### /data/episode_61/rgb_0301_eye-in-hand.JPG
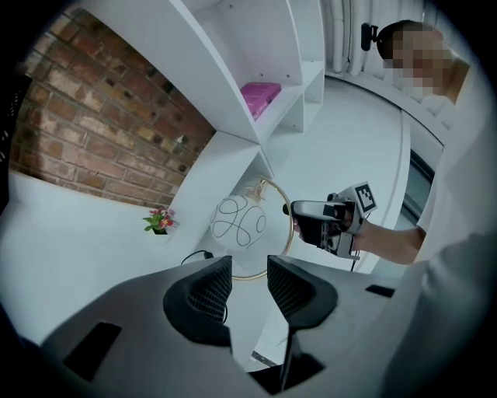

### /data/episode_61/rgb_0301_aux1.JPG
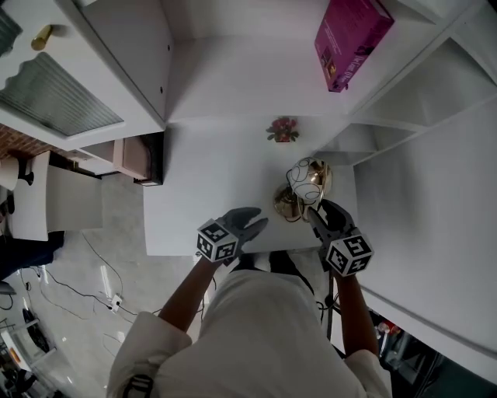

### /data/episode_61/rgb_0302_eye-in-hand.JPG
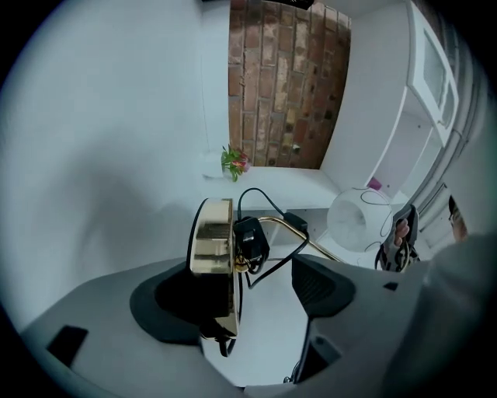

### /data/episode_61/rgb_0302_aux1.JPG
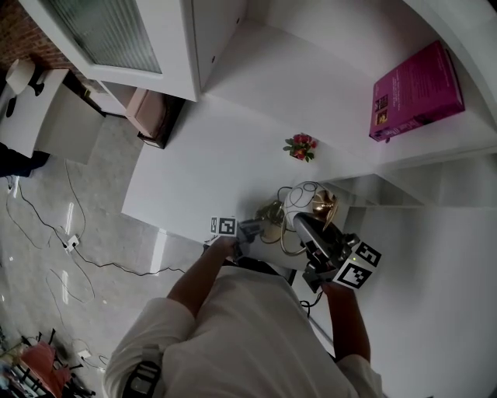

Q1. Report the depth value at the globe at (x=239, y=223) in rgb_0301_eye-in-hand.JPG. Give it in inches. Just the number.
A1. 8.7

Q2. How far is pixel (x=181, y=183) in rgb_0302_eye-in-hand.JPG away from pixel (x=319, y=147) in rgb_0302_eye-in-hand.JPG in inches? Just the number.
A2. 24.5

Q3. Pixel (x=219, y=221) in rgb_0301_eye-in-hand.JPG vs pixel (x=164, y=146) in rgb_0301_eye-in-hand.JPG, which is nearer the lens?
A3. pixel (x=219, y=221) in rgb_0301_eye-in-hand.JPG

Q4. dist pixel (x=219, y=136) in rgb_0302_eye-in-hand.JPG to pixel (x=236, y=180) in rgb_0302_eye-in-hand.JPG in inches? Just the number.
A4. 7.0

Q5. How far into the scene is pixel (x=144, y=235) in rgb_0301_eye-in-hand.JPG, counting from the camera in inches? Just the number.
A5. 13.6

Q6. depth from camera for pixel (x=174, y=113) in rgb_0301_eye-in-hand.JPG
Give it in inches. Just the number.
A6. 13.8

